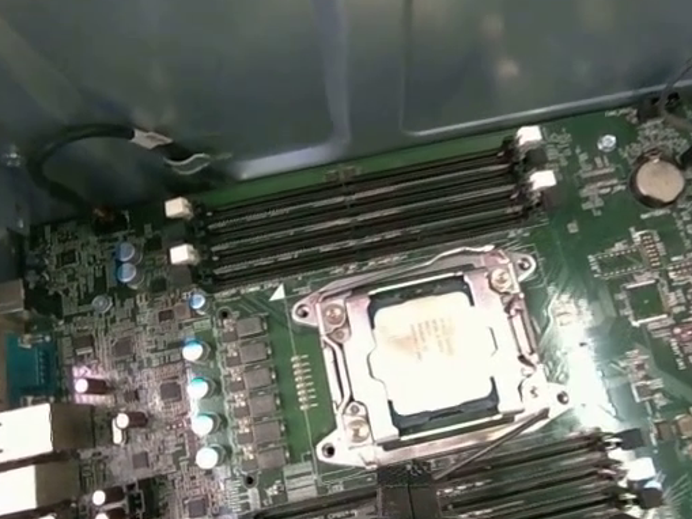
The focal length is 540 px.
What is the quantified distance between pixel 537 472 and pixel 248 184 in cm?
16.8

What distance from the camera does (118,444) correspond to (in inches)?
8.36

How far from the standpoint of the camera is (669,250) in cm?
22.1

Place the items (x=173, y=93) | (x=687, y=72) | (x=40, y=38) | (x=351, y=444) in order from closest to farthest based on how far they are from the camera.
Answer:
(x=40, y=38), (x=173, y=93), (x=351, y=444), (x=687, y=72)

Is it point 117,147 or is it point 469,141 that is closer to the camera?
point 117,147

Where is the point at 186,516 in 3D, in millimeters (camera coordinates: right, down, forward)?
(-61, 98, 204)

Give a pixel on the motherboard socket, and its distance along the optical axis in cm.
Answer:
(422, 359), 20.7 cm

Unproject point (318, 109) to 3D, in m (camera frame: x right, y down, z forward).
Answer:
(-0.010, -0.057, 0.206)

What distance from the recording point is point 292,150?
9.10 inches

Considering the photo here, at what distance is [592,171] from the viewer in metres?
0.233

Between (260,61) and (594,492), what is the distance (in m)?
0.193

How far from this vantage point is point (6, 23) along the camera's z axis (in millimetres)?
144

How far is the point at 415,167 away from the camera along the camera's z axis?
234mm

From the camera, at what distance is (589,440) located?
199mm

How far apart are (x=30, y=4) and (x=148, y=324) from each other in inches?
4.90

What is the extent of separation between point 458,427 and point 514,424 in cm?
2.2

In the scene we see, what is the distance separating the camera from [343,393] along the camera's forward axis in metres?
0.210

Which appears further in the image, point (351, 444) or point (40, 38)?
point (351, 444)
